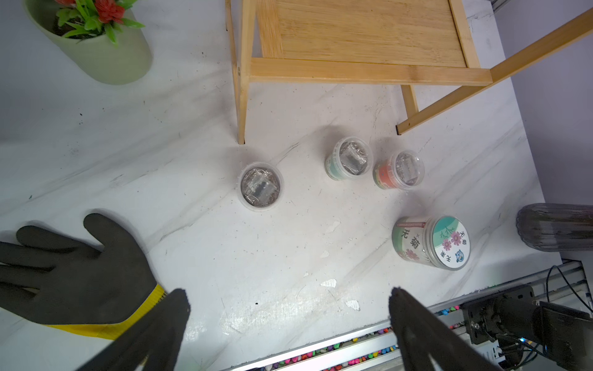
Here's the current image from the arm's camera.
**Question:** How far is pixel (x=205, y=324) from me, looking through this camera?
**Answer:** 311 millimetres

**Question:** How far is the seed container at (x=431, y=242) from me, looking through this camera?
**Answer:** 329 millimetres

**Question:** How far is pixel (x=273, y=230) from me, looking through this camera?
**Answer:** 357 millimetres

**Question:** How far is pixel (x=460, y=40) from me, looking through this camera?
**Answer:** 288 millimetres

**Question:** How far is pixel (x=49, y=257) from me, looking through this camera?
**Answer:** 262 millimetres

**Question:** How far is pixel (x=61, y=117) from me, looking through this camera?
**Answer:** 308 millimetres

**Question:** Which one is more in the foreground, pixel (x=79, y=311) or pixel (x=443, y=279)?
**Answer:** pixel (x=79, y=311)

